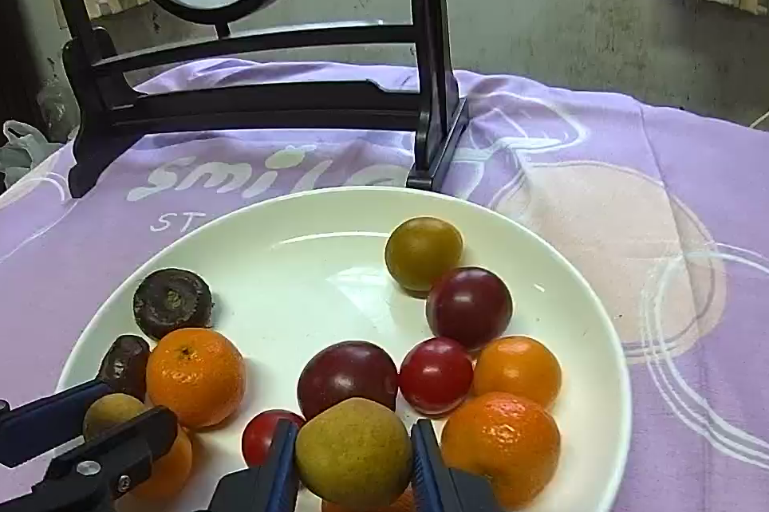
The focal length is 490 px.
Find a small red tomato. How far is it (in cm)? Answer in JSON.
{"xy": [434, 380], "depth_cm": 19.3}
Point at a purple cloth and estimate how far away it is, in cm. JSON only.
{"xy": [682, 199], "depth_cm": 27.4}
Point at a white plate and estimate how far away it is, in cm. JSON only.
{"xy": [293, 268], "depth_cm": 28.3}
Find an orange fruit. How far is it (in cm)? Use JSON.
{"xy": [195, 372], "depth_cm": 19.6}
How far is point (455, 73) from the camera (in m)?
0.462
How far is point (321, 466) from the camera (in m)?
0.105
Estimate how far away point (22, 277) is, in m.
0.333
